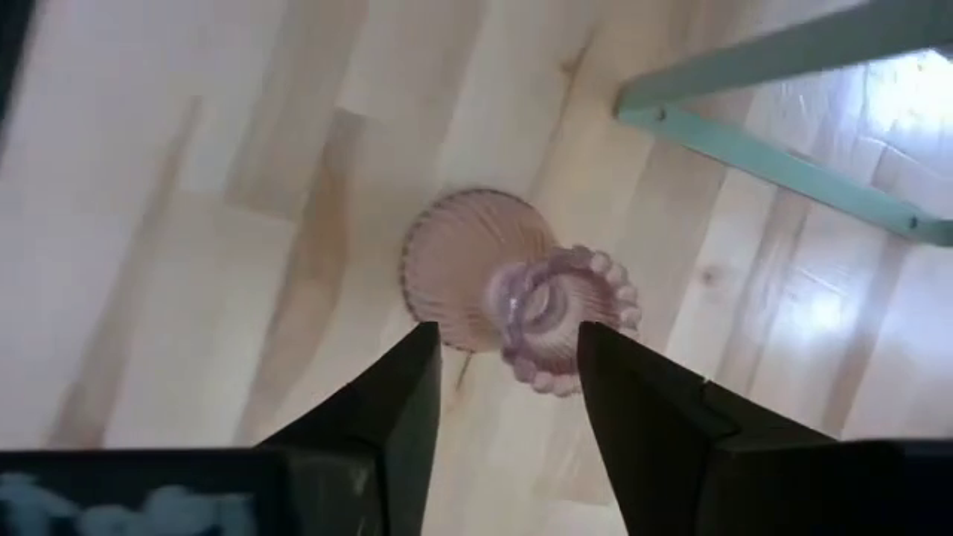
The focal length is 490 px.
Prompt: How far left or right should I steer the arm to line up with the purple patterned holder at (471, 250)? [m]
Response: Left: 0.011 m

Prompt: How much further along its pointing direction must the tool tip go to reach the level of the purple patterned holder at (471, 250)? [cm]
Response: 9.6 cm

